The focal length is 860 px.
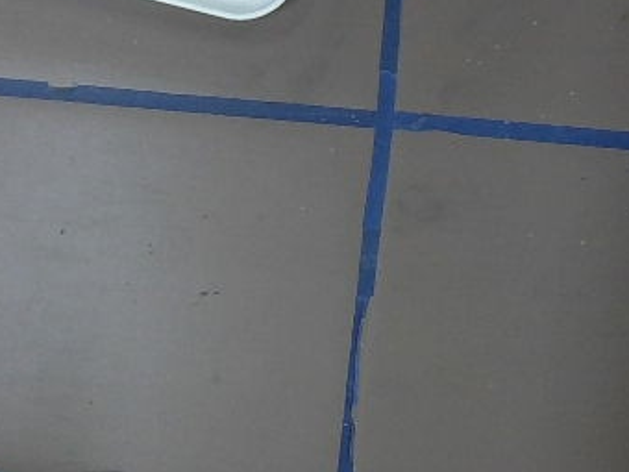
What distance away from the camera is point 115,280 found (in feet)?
1.645

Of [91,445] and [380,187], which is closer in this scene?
[380,187]

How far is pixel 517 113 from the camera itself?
470 millimetres

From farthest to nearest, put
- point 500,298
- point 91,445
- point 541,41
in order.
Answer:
point 91,445
point 500,298
point 541,41

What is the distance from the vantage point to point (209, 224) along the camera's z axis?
493mm

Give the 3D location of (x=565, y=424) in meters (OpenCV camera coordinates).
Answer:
(0.145, 0.109, 0.506)

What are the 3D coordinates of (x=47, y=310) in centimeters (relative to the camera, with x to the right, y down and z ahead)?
(-15.6, 4.3, 50.6)

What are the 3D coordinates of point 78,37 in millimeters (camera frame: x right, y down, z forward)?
(-132, -110, 474)

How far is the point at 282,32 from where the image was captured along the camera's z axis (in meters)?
0.468

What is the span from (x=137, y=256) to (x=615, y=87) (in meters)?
0.283

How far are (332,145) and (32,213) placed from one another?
0.176 m

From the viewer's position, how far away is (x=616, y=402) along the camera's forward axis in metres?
0.502

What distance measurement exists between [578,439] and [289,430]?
16.8cm

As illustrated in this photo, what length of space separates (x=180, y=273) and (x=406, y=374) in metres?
0.143

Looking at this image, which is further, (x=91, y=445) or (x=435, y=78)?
(x=91, y=445)

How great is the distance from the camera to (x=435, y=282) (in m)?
0.493

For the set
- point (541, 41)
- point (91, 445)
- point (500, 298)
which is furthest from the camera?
point (91, 445)

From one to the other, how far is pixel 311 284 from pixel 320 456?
0.343 ft

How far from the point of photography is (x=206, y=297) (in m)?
0.502

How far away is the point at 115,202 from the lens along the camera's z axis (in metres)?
0.492

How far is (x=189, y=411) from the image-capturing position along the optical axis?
1.696ft

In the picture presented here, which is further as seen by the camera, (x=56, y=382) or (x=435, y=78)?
(x=56, y=382)
